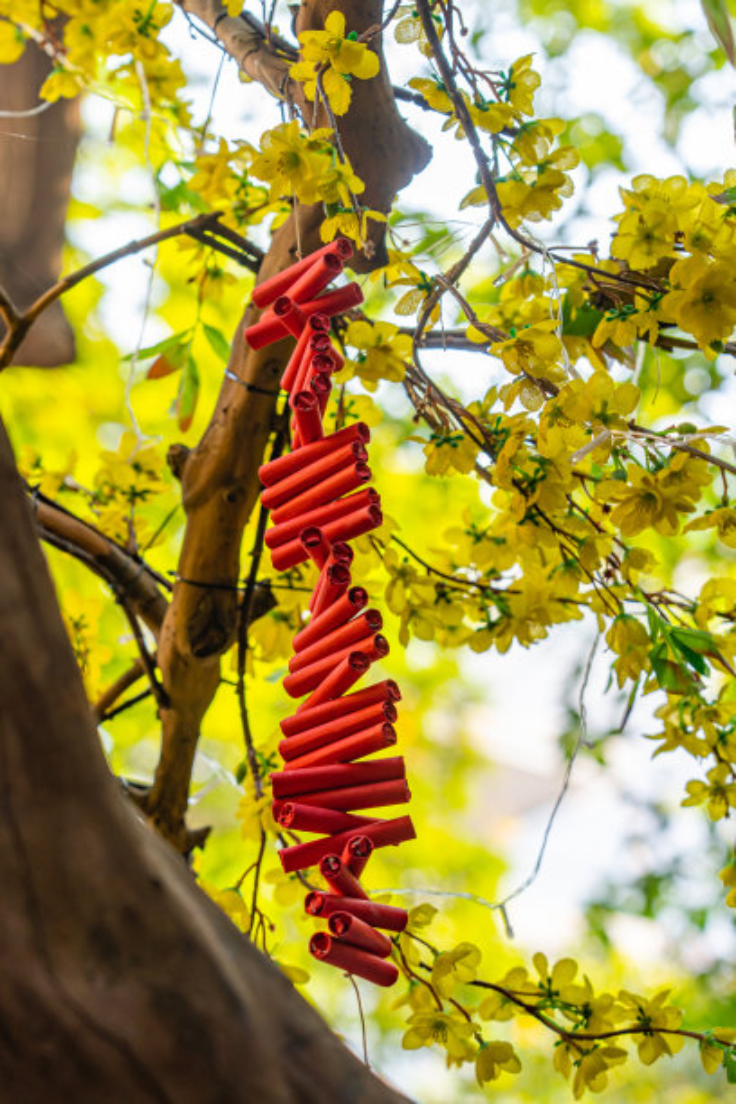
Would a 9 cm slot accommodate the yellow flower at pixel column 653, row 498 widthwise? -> Yes
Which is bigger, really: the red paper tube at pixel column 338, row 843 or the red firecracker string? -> red firecracker string
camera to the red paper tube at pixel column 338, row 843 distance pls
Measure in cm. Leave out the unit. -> 72.2
